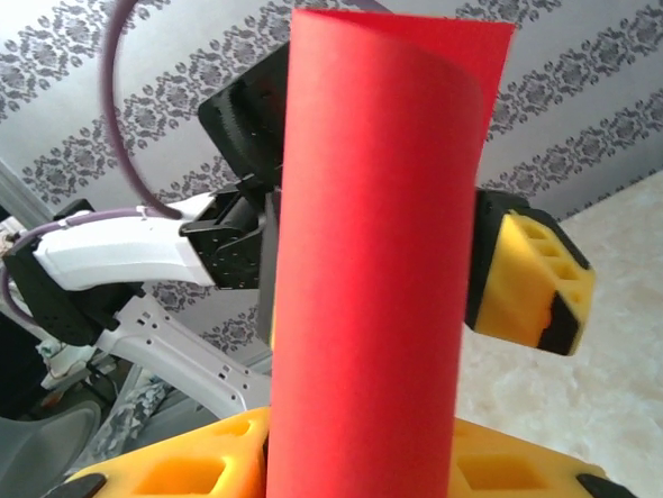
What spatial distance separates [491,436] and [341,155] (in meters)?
0.055

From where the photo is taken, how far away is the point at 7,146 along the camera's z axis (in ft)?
2.196

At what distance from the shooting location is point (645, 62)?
690mm

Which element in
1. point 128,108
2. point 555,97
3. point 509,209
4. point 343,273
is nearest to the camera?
point 343,273

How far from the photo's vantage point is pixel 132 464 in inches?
2.64

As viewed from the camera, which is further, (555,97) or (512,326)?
(555,97)

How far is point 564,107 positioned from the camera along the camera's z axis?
71.2cm

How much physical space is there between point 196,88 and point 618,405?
0.669m

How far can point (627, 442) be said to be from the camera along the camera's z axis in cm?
42.1

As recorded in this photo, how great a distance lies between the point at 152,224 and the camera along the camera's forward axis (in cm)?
35.2

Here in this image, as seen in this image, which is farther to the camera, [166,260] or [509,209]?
[166,260]

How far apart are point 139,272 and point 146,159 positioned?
380 millimetres

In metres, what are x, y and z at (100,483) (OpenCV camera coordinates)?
(-0.033, 0.034, 0.062)

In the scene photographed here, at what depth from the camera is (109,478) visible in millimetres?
63

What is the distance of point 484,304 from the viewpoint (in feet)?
0.620

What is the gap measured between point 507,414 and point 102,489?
0.536 m

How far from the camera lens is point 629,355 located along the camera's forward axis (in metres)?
0.489

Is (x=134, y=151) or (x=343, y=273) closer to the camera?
(x=343, y=273)

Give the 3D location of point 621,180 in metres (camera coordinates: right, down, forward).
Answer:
(0.517, -0.122, 0.773)

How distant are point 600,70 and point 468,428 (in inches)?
31.42

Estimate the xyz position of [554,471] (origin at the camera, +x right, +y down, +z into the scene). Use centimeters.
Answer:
(3.3, 3.3, 6.3)

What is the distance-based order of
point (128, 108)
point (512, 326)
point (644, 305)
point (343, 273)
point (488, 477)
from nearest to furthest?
point (343, 273) < point (488, 477) < point (512, 326) < point (644, 305) < point (128, 108)

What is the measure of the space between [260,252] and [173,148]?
463mm
